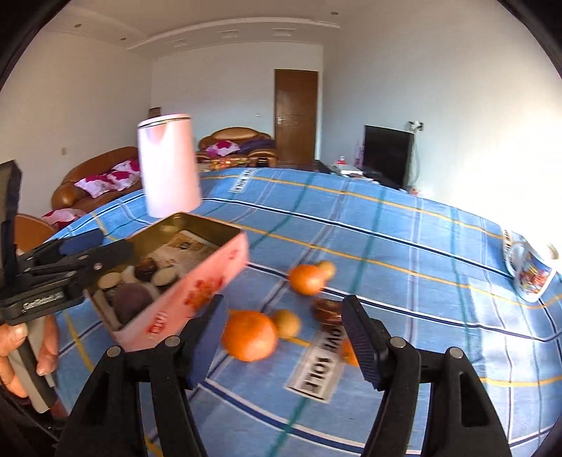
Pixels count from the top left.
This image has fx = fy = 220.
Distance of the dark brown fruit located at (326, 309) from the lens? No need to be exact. Maybe 19 cm.
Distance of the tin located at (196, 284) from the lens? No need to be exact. Maybe 20 cm.
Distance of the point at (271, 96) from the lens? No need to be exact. Maybe 355 cm.
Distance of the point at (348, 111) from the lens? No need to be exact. Maybe 255 cm.
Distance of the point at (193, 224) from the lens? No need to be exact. Maybe 32 cm.
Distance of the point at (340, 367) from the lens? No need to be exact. Maybe 16 cm.
